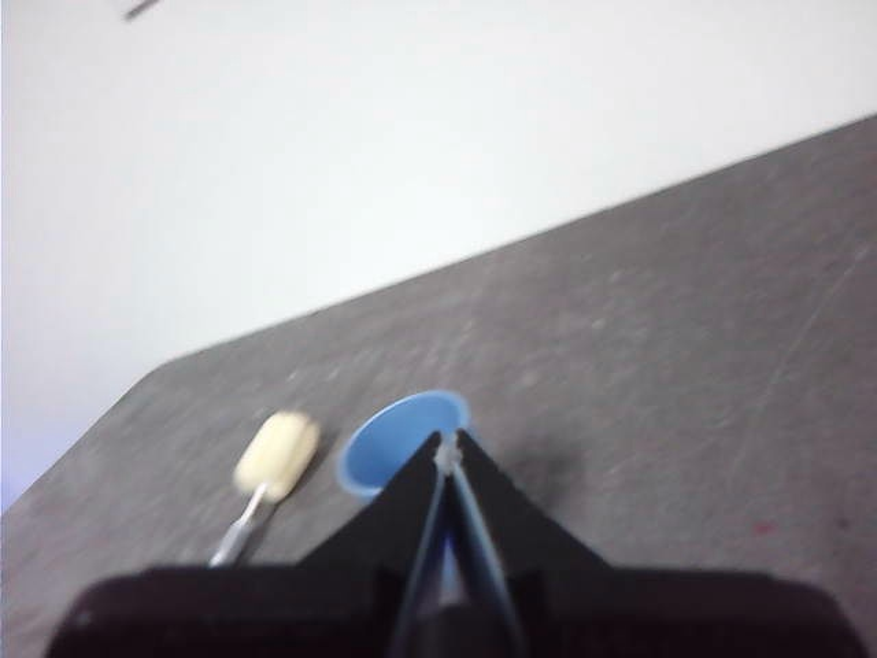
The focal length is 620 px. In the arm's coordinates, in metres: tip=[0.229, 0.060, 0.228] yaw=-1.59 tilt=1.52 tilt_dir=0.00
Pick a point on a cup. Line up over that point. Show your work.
Cup: pixel (388, 447)
Spot straight below the gripper: below the picture
Error right in the picture ≈ -0.093 m
Error up in the picture ≈ 0.213 m
Picture right, in the arm's axes = (cos(yaw), sin(yaw)) = (cos(-1.59), sin(-1.59)) = (-0.019, -1.000)
Picture up, in the arm's axes = (-sin(yaw), cos(yaw)) = (1.000, -0.019)
Move = error right × picture right + error up × picture up = -0.093 × (-0.019, -1.000) + 0.213 × (1.000, -0.019) = (0.215, 0.089) m
Goal = tip + move = (0.229, 0.060) + (0.215, 0.089) = (0.444, 0.149) m
Length of the move = √(0.215² + 0.089²) = 0.233 m
Lined up already (within 0.02 m)? 0.233 ≥ 0.02, so no
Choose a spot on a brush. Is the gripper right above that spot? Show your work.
Brush: pixel (276, 465)
Spot straight below the gripper: below the picture
Error right in the picture ≈ -0.234 m
Error up in the picture ≈ 0.327 m
Picture right, in the arm's axes = (cos(yaw), sin(yaw)) = (cos(-1.59), sin(-1.59)) = (-0.019, -1.000)
Picture up, in the arm's axes = (-sin(yaw), cos(yaw)) = (1.000, -0.019)
Move = error right × picture right + error up × picture up = -0.234 × (-0.019, -1.000) + 0.327 × (1.000, -0.019) = (0.331, 0.228) m
Goal = tip + move = (0.229, 0.060) + (0.331, 0.228) = (0.560, 0.288) m
Length of the move = √(0.331² + 0.228²) = 0.402 m
Lined up (within 0.02 m)? 0.402 ≥ 0.02, so no
